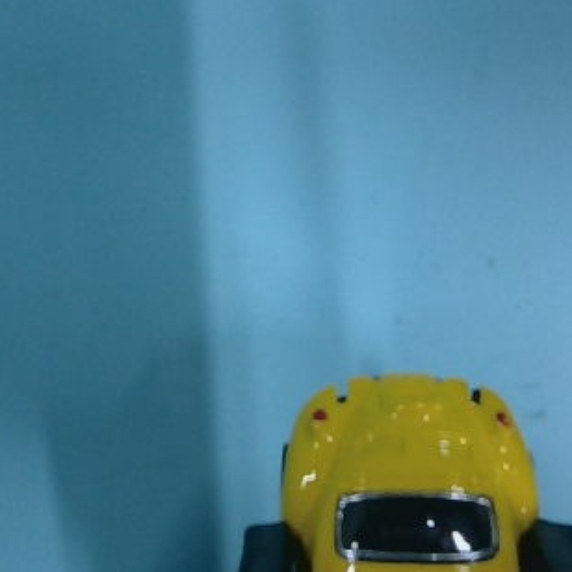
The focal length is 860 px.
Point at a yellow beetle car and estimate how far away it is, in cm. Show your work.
Location: (407, 476)
Edges: (301, 542), (517, 542)
Apparent size = 517 - 301 = 216 px
True size ≈ 3.6 cm
Depth = focal length * true size / apparent size = 860 * 3.6 / 216 = 14.3 cm
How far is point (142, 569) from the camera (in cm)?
19.4
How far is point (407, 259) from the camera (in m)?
0.192
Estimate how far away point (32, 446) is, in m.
0.188
